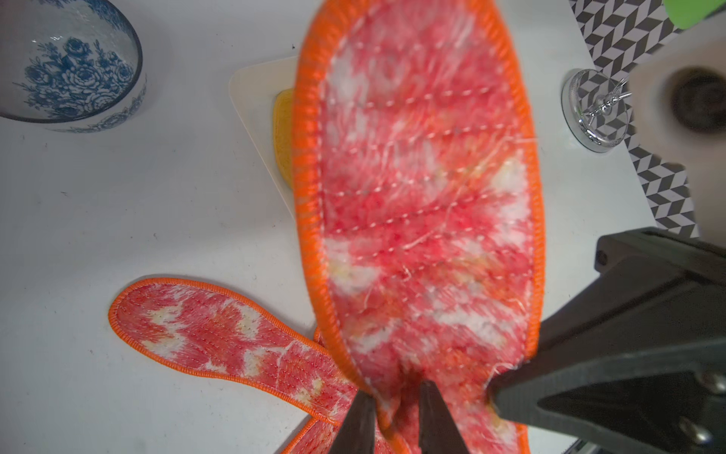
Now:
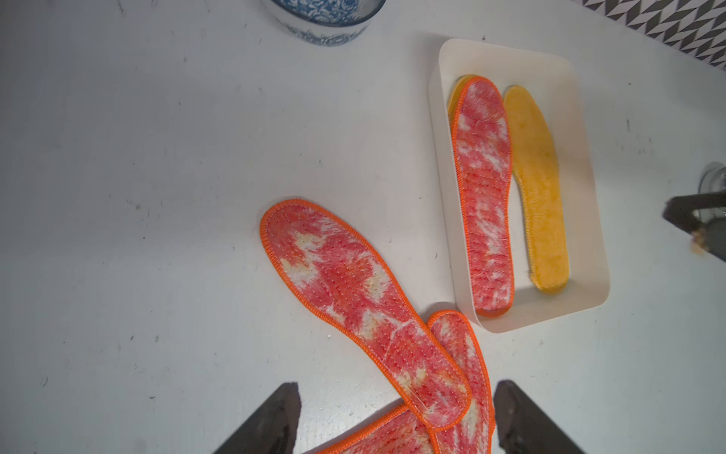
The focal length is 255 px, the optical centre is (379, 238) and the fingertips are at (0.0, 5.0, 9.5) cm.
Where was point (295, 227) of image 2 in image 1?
[146, 307]
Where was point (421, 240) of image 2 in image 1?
[288, 263]
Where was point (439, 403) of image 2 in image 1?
[341, 401]
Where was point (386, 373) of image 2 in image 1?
[283, 397]
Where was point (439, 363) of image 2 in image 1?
[332, 366]
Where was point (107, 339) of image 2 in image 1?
out of view
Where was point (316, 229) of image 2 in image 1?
[169, 300]
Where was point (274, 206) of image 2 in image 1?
[118, 297]
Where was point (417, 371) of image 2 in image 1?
[312, 383]
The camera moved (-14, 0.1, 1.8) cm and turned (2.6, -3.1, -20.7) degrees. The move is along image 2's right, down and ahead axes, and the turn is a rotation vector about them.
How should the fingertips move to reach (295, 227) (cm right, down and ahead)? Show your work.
Same point in image 1: (146, 307)
Lens distortion: small
Corrected for the turn = (146, 307) rotated by (-2.6, 3.1, 20.7) degrees = (158, 234)
Shift in x = 158 - 295 = -137 px
Pixels from centre = 158 - 379 = -221 px
Depth = (focal length * move right - pixels from centre * move ahead) / shift = (255 * (-14) - (-221) * 1.8) / (-137) = (-3570 - (-397.8)) / (-137) = -3172.2 / (-137) = 23.2 cm
Right of the camera = (x - centre x) * depth / focal length = (295 - 379) * 23.2 / 255 = -7.6 cm
Down from the camera = (y - centre y) * depth / focal length = (227 - 238) * 23.2 / 255 = -1.0 cm
Offset = (right, down, depth) - fingertips = (-7.6, -1.0, 23.2) - (0.0, 5.0, 9.5) = (-7.6, -6.0, 13.7) cm
Would closing now pinch that exact spot? no
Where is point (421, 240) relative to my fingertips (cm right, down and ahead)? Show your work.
Same point in image 1: (288, 263)
Lens distortion: small
Corrected for the turn = (288, 263) rotated by (-2.6, 3.1, 20.7) degrees = (298, 243)
Shift in x = 298 - 421 = -123 px
Pixels from centre = 298 - 379 = -81 px
Depth = (focal length * move right - pixels from centre * move ahead) / shift = (255 * (-14) - (-81) * 1.8) / (-123) = (-3570 - (-145.8)) / (-123) = -3424.2 / (-123) = 27.8 cm
Right of the camera = (x - centre x) * depth / focal length = (421 - 379) * 27.8 / 255 = 4.6 cm
Down from the camera = (y - centre y) * depth / focal length = (240 - 238) * 27.8 / 255 = 0.2 cm
Offset = (right, down, depth) - fingertips = (4.6, 0.2, 27.8) - (0.0, 5.0, 9.5) = (4.6, -4.8, 18.3) cm
Would closing now pinch that exact spot? no
